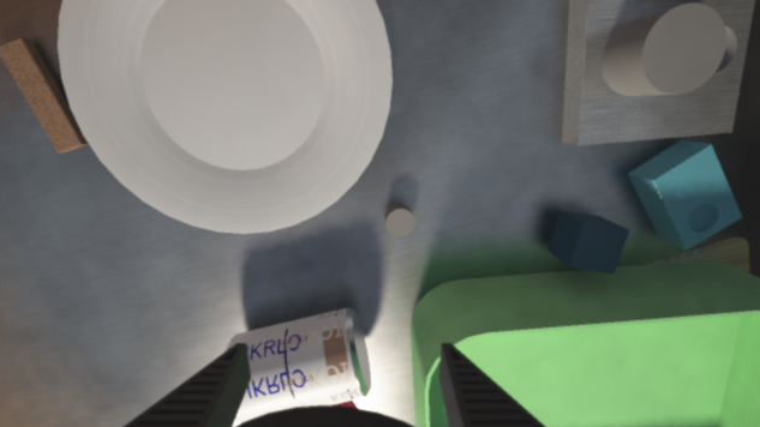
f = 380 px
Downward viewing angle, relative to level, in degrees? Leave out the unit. 74
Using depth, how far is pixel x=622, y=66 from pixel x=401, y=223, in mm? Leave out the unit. 192
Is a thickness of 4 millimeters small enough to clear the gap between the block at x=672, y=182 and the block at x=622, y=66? Yes
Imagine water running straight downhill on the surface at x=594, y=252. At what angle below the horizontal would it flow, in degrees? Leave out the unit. 0
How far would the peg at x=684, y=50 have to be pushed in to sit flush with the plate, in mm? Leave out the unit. 43
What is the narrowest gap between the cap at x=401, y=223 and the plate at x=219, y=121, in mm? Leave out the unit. 38
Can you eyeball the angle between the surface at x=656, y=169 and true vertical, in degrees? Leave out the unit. 1
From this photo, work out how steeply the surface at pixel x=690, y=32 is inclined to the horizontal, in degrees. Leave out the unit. 0
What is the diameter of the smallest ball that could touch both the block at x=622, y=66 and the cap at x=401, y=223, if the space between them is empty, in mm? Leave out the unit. 139
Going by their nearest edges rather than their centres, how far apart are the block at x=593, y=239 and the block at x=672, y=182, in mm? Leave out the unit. 36
